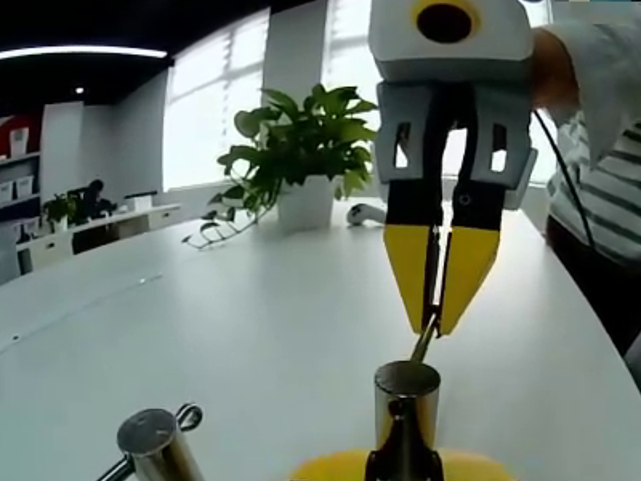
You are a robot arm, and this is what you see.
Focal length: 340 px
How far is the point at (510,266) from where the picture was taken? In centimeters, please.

43.9 centimeters

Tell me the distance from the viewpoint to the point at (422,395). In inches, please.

3.2 inches

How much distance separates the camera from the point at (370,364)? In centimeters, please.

21.3 centimeters

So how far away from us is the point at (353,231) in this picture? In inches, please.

30.0 inches

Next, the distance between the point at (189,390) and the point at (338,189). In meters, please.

0.805 meters

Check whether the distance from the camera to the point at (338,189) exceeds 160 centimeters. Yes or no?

No

